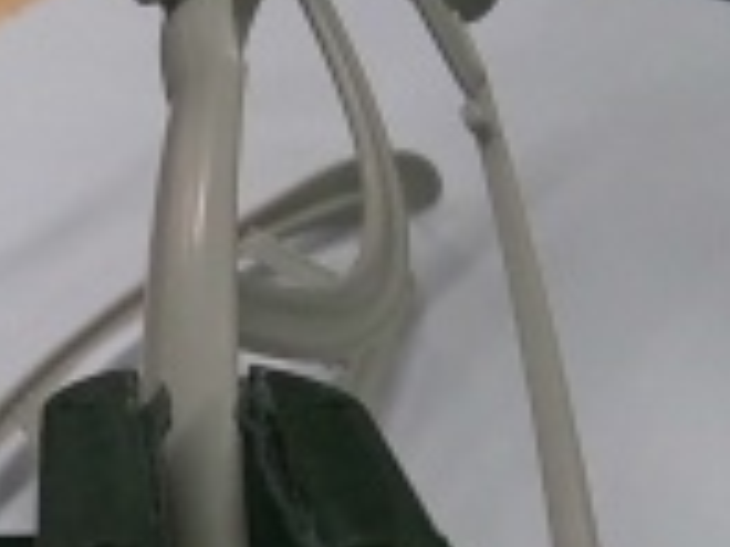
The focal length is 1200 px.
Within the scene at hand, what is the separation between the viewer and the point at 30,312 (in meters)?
0.387

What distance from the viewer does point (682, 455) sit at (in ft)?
1.209

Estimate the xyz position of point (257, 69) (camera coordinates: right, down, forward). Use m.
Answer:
(-0.046, -0.084, 0.509)

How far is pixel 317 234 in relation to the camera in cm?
42.5

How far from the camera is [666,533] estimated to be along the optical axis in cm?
34.7

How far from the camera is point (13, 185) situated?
1.436 ft

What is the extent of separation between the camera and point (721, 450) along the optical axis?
37.1 cm

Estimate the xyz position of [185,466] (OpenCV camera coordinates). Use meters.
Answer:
(-0.014, 0.015, 0.092)

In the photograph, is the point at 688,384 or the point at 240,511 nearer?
the point at 240,511

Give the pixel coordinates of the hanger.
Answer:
(190, 295)

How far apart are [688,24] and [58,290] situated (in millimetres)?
296

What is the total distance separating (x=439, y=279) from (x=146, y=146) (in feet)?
0.417

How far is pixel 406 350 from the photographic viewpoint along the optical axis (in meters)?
0.390

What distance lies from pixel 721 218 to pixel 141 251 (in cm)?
19.9

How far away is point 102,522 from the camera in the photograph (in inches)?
3.04

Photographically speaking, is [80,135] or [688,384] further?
[80,135]

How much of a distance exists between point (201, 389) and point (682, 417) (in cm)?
30.4
